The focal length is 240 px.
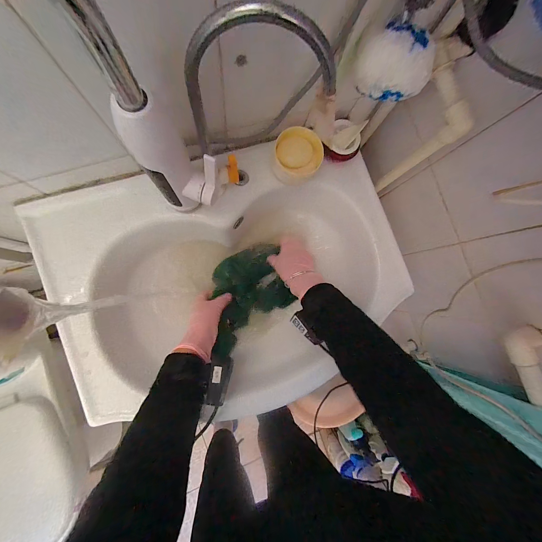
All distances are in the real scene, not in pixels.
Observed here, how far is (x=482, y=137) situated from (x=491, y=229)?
0.447 ft

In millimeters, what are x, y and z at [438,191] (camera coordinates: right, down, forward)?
(308, -146, 437)

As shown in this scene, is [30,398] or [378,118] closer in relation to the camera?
[378,118]

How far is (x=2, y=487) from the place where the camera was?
675 millimetres

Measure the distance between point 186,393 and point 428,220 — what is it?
0.537 m

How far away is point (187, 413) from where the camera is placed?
330 millimetres

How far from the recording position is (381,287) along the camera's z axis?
47.2 centimetres

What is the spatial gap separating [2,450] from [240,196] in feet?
3.293

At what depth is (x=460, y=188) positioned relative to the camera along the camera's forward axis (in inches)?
15.60

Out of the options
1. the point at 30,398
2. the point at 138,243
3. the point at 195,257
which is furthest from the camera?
the point at 30,398

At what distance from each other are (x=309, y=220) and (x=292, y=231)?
4.5 cm

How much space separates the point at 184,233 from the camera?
0.508 m

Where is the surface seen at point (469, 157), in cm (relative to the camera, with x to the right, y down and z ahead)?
(30.2, -17.2, 36.2)

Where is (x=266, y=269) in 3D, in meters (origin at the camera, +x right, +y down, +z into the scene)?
(-0.009, -0.003, 0.555)

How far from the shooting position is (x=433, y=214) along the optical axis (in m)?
0.465

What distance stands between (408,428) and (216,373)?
262mm

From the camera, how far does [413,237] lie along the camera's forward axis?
530mm

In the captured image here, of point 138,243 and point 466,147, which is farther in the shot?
point 138,243

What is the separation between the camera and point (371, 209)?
0.479m

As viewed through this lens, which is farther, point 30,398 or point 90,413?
point 30,398

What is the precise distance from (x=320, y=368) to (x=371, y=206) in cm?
34.4

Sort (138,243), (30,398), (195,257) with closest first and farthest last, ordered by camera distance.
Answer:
(138,243)
(195,257)
(30,398)

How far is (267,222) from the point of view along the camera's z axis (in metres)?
0.546
